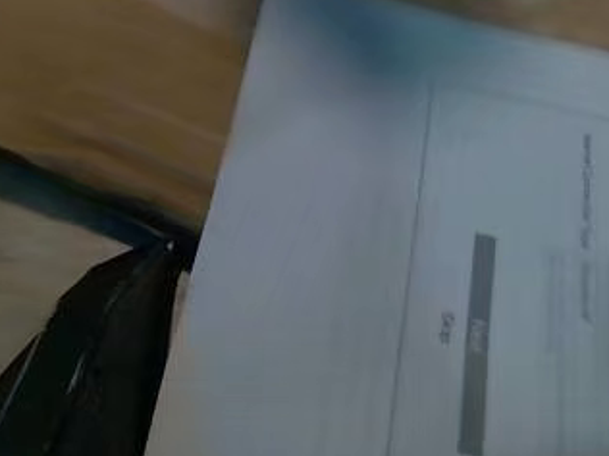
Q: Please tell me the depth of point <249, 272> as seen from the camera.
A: Approx. 0.105m.
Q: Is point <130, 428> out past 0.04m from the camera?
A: Yep.
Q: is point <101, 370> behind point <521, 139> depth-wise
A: Nope.
